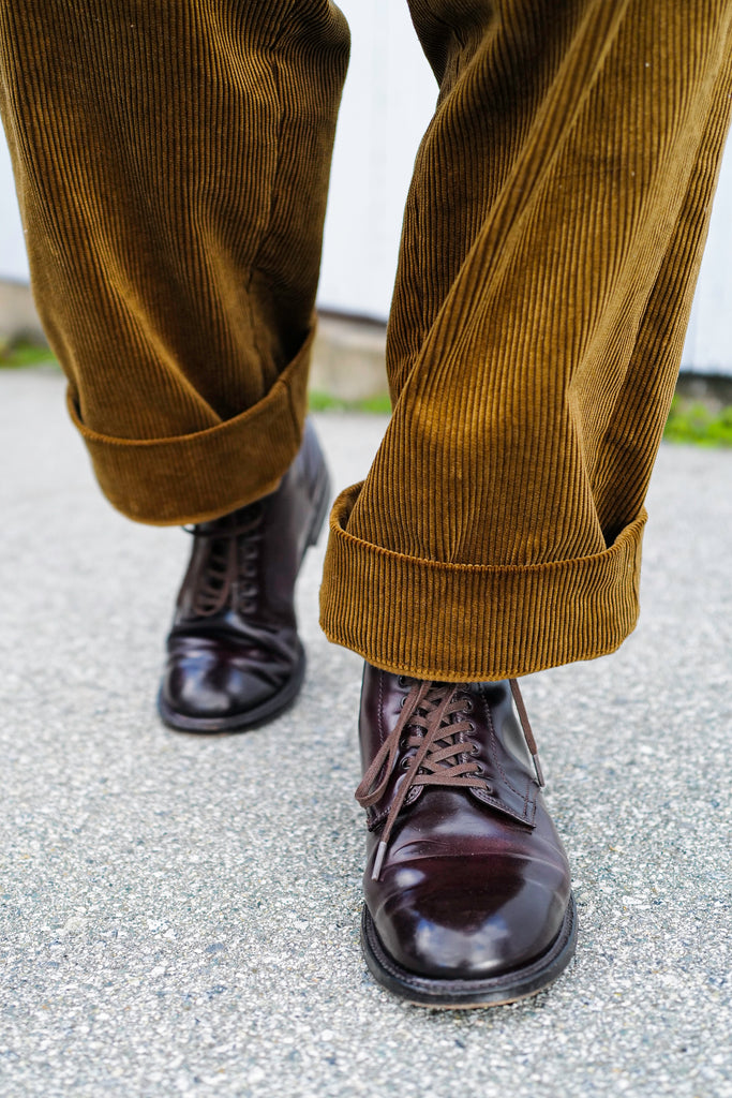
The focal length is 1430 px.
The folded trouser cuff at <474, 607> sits 76.5 centimetres from the camera.
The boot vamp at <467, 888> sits 74.8 centimetres from the camera.
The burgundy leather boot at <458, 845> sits 76.8 centimetres from the camera.
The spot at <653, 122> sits 69.0 centimetres from the camera.
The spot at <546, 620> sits 77.3 centimetres from the camera.
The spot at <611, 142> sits 69.3 centimetres from the camera.
